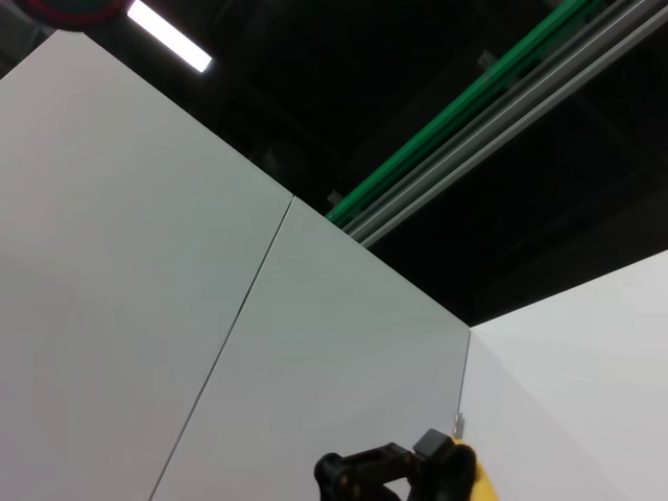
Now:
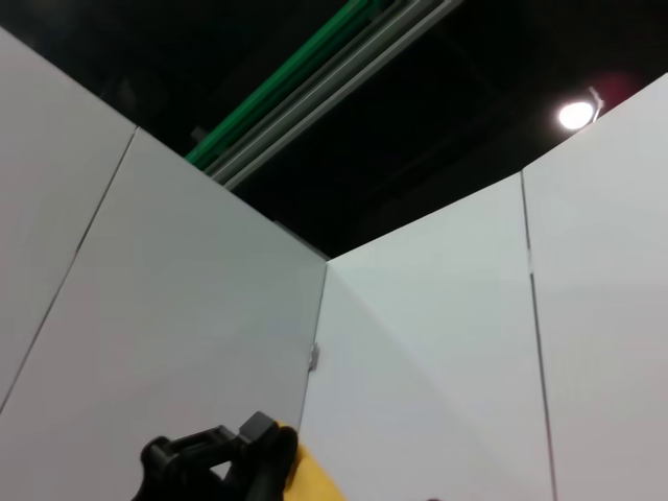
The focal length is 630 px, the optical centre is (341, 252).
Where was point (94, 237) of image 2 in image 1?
[254, 299]
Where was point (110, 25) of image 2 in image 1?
[259, 100]
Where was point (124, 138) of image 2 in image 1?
[282, 206]
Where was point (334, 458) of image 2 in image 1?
out of view
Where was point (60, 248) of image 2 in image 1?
[224, 309]
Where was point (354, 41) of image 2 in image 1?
[491, 106]
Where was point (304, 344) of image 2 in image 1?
[448, 414]
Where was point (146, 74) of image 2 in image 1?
[289, 143]
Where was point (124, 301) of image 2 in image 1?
[278, 361]
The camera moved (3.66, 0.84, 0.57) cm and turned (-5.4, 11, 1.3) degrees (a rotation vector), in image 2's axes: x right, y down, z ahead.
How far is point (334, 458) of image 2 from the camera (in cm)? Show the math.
Match in image 1: out of view, so can't triangulate
Estimated depth ≈ 85.6 cm
